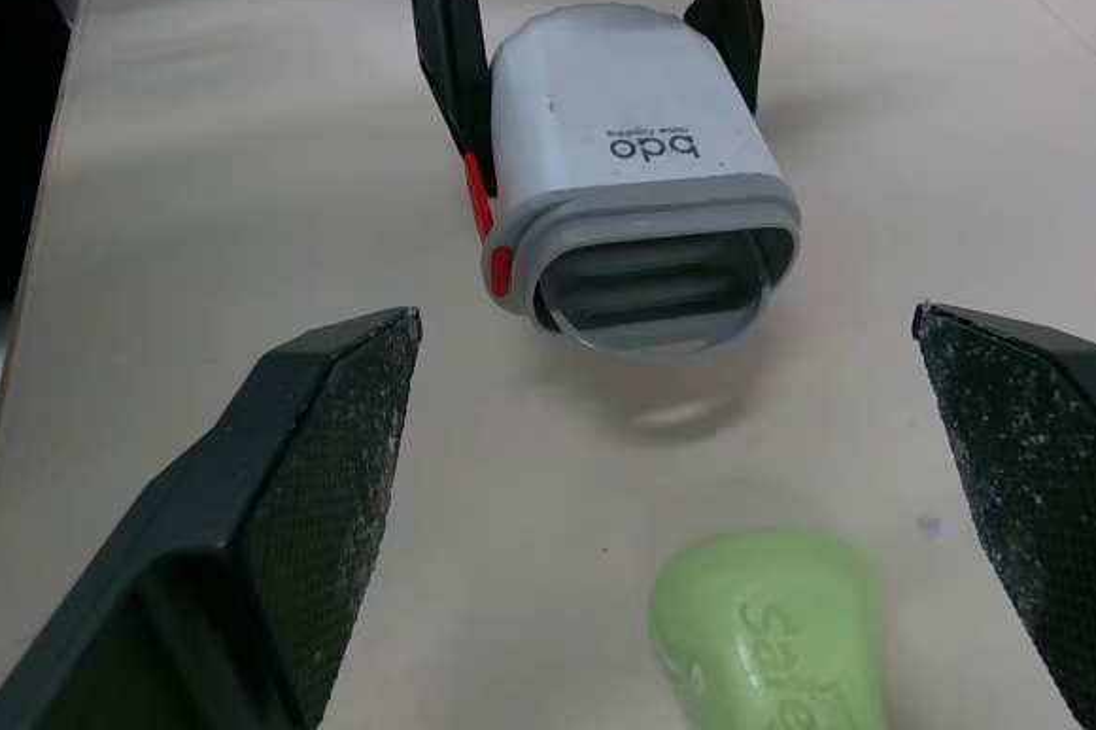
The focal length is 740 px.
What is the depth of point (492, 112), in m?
0.185
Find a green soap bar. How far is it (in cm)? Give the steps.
Location: (766, 617)
Endpoints: (652, 629), (881, 629)
Span in pixels = 881 − 652 = 229 px
Physical span ≈ 4.8 cm
Distance from the camera = focal length × physical span ÷ span in pixels = 740 × 4.8 ÷ 229 = 15.5 cm
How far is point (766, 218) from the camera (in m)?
0.161
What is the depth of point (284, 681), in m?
0.063
